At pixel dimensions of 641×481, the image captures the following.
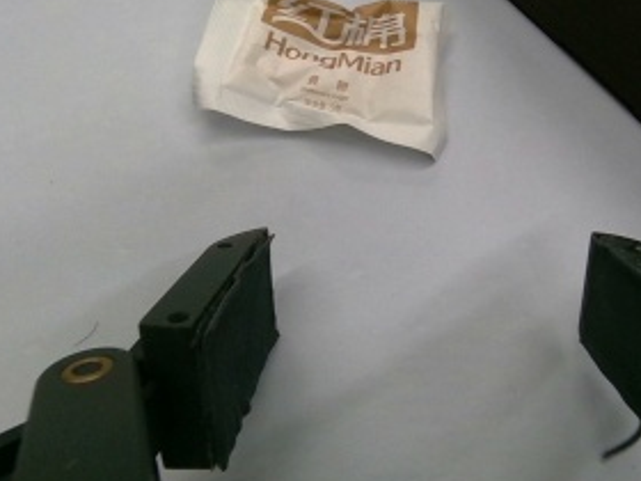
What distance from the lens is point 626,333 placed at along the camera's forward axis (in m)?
0.073

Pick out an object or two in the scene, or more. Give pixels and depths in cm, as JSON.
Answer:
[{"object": "white HongMian sachet", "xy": [328, 58], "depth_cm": 13.4}]

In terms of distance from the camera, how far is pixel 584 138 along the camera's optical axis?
12.7 cm

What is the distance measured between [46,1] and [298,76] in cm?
7.9

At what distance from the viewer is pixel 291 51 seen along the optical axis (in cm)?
13.5

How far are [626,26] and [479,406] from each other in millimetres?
103

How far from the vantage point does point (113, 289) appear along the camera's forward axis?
0.370 feet

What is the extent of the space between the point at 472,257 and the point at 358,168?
0.119 feet

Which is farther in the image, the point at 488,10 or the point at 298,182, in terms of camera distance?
the point at 488,10

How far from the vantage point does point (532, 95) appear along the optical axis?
0.134 metres

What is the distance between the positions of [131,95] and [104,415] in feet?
0.336

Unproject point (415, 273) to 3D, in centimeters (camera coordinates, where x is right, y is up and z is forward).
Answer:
(2.2, -0.8, 11.2)

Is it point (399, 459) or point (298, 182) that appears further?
point (298, 182)

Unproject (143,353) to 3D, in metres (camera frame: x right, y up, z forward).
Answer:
(-0.022, -0.014, 0.066)

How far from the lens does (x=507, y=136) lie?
0.128 m

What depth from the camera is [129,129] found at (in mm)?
131

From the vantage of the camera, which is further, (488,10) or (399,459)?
(488,10)

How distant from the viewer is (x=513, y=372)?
102 millimetres
